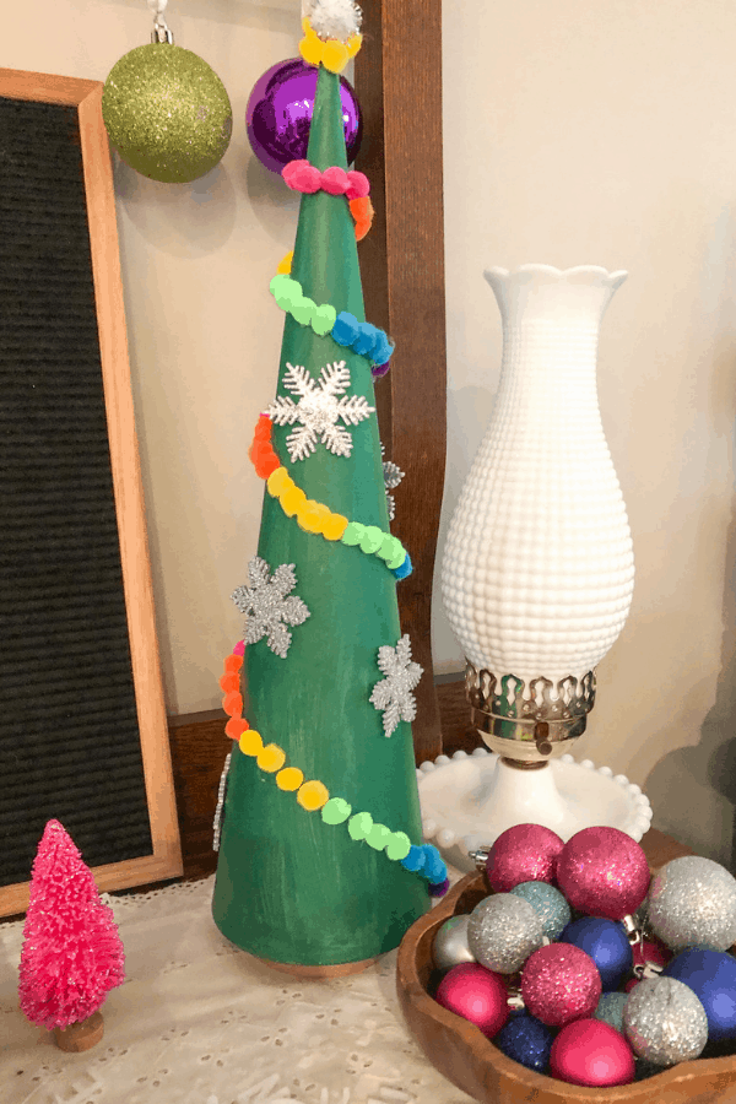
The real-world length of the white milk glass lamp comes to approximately 33.4cm.
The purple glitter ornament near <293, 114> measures 6.6cm across.
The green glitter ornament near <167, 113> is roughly 7.8cm across.
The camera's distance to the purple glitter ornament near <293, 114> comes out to 60.0cm.
